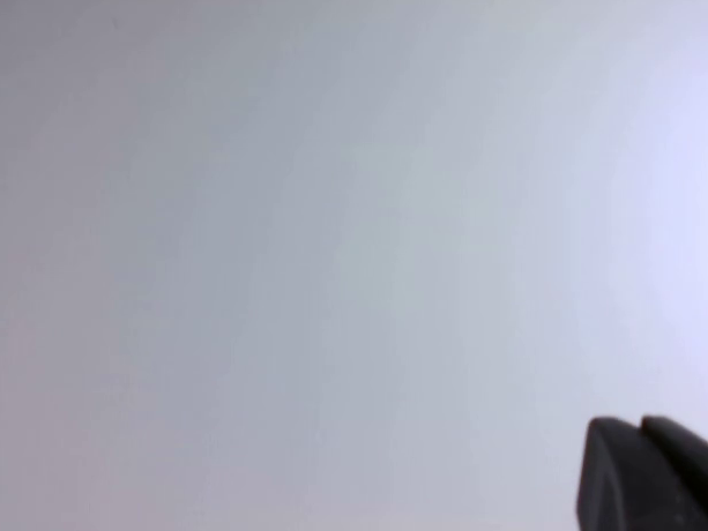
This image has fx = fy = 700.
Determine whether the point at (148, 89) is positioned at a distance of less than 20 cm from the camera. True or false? False
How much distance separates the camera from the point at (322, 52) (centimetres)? Approx. 47.1 cm
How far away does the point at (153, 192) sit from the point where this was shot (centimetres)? Approx. 45.9 cm
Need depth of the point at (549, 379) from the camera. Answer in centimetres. Approx. 46.3 cm
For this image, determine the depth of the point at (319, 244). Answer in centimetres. Approx. 46.3 cm
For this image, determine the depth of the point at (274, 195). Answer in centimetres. Approx. 46.3 cm
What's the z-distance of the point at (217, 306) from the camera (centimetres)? Approx. 45.7 cm
